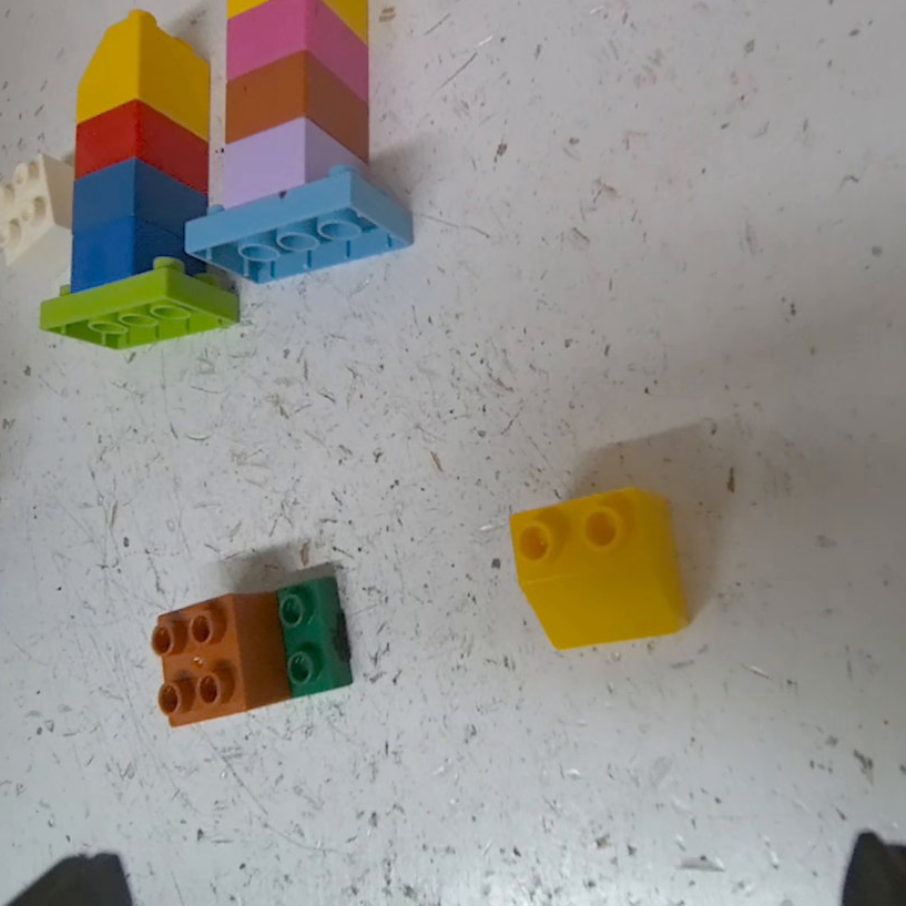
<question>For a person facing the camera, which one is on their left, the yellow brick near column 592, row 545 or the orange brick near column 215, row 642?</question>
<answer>The yellow brick</answer>
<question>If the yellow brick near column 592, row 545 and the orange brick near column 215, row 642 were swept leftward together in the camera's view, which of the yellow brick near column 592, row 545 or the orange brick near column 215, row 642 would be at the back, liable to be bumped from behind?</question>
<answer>The yellow brick</answer>
